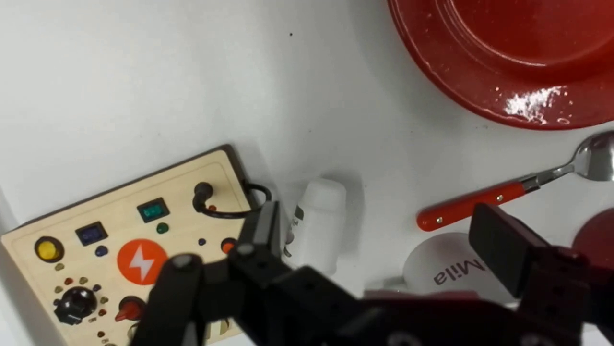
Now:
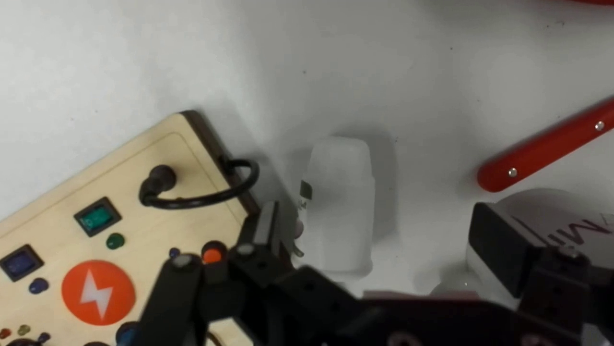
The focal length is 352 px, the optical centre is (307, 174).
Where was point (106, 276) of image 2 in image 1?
[151, 251]
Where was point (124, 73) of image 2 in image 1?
[185, 112]
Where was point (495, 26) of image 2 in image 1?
[442, 122]
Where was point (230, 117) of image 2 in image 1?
[253, 152]
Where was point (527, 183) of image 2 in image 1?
[449, 228]
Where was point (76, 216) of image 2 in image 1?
[138, 207]
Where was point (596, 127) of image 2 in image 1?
[498, 198]
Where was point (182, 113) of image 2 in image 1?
[223, 149]
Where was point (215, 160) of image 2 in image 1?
[241, 183]
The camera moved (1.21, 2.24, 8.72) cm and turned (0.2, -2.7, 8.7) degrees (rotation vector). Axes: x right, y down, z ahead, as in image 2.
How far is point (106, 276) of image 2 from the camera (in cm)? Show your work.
In image 1: (151, 251)
Lens distortion: small
With the camera's turn undone = (151, 251) rotated by (-0.2, 2.7, -8.7) degrees = (183, 272)
Parallax in x = 183 − 106 = 77 px
Pixels from centre = 183 − 307 = -124 px
Depth = (focal length × move right − pixels from centre × move ahead) / parallax = (352 × 1.21 − (-124) × 8.72) / 77 = (425.92 − (-1081.28)) / 77 = 1507.2 / 77 = 19.6 cm
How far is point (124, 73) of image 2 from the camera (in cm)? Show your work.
In image 1: (185, 112)
Lens distortion: small
With the camera's turn undone = (185, 112) rotated by (-0.2, 2.7, -8.7) degrees = (196, 132)
Parallax in x = 196 − 124 = 72 px
Pixels from centre = 196 − 307 = -111 px
Depth = (focal length × move right − pixels from centre × move ahead) / parallax = (352 × 1.21 − (-111) × 8.72) / 72 = (425.92 − (-967.92)) / 72 = 1393.84 / 72 = 19.4 cm
